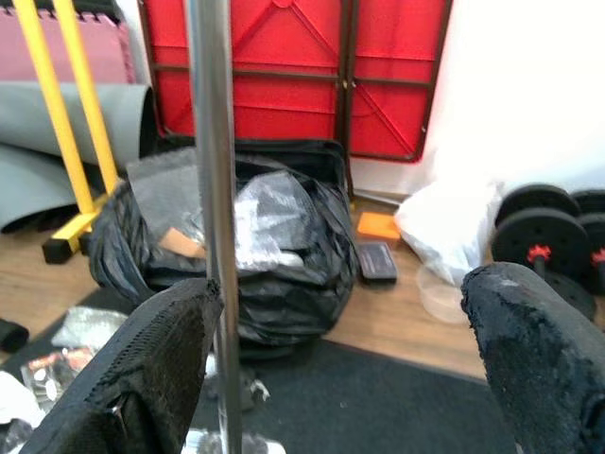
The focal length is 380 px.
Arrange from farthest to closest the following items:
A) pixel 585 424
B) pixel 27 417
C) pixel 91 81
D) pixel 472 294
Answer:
1. pixel 91 81
2. pixel 27 417
3. pixel 472 294
4. pixel 585 424

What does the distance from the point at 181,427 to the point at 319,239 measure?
0.677m

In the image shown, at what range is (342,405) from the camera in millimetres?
667

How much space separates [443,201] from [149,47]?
3.140 ft

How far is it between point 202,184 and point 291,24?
38.92 inches

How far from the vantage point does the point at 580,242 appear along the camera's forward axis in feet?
2.853

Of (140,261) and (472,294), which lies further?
(140,261)

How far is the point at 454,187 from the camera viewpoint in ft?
3.217

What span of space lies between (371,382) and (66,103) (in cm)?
102.4

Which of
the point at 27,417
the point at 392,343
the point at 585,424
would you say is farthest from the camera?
the point at 392,343

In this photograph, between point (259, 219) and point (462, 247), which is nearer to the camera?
point (259, 219)

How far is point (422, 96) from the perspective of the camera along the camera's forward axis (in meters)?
1.043

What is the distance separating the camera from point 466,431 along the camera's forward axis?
632 millimetres

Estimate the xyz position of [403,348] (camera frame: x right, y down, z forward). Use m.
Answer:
(0.209, 0.262, 0.786)

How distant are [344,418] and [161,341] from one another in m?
0.663

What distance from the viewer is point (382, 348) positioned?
30.85 inches

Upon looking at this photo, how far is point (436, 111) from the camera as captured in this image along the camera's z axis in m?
1.112

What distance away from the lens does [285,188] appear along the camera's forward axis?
794mm

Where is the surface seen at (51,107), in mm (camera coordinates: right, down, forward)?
(-634, -288, 971)

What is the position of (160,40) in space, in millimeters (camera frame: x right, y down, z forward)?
(-419, -536, 1135)

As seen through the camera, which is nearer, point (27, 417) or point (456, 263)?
point (27, 417)

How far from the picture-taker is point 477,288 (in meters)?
0.089
